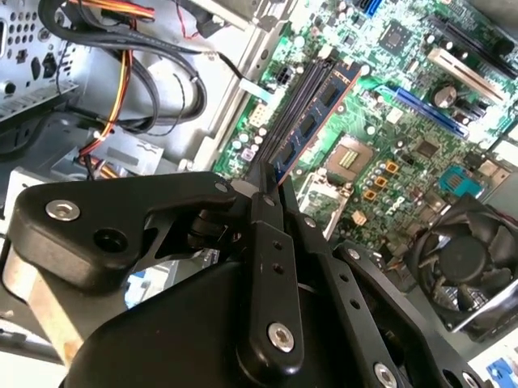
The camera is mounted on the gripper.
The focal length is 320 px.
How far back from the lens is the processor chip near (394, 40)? 274 mm
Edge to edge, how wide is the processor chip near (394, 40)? 22 mm
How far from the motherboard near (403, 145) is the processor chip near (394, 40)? 101 mm
